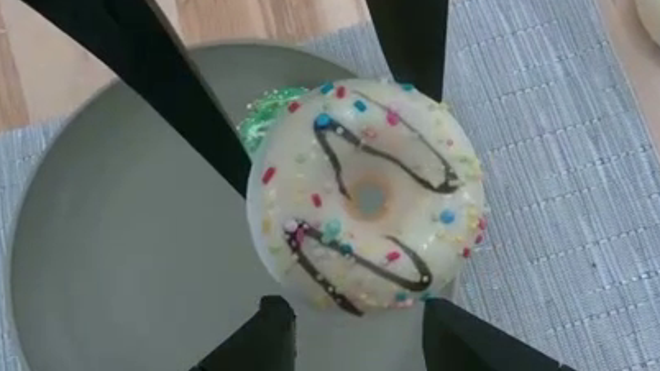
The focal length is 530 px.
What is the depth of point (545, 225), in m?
0.24
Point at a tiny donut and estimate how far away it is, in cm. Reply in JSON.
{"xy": [366, 197], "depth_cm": 10.4}
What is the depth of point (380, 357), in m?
0.23
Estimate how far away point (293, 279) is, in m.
0.10
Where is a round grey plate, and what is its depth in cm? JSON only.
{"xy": [140, 279], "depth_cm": 25.0}
